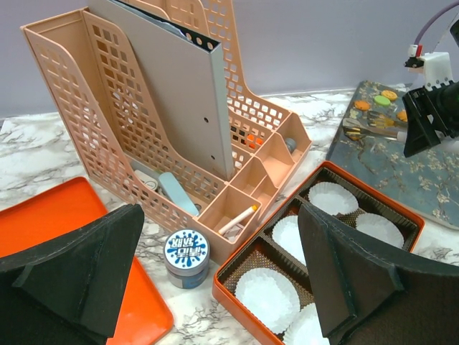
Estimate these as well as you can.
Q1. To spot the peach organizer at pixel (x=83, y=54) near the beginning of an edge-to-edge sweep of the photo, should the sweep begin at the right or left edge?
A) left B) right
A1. A) left

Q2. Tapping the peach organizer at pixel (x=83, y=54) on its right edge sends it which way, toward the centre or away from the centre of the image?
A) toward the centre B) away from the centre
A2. B) away from the centre

